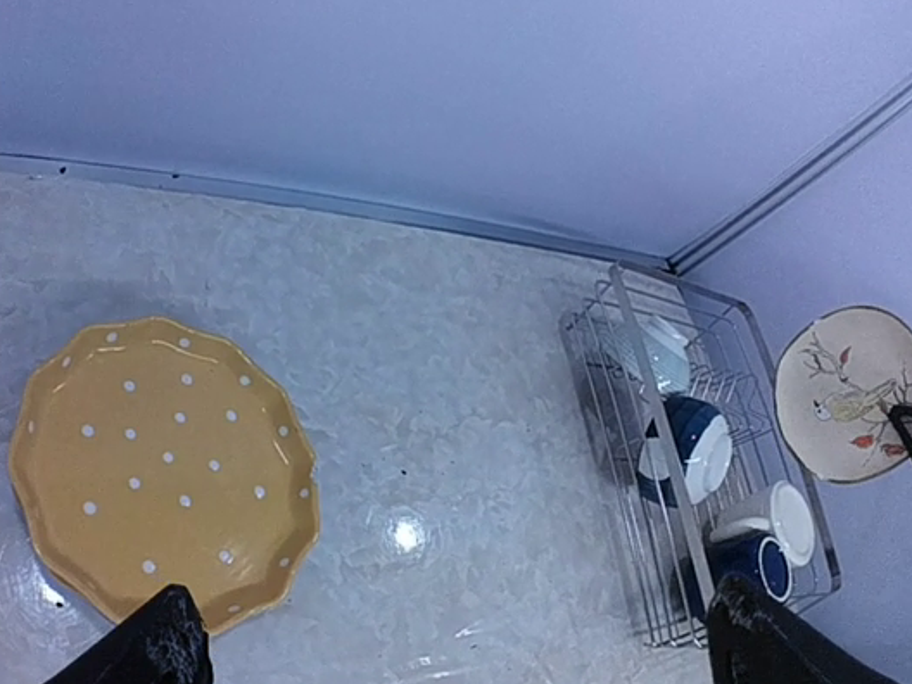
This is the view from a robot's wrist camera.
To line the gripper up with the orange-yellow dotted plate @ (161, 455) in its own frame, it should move 168 millimeters left and 130 millimeters down.
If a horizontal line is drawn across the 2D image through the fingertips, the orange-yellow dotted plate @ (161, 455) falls above it.
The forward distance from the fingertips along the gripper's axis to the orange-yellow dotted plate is 197 millimeters.
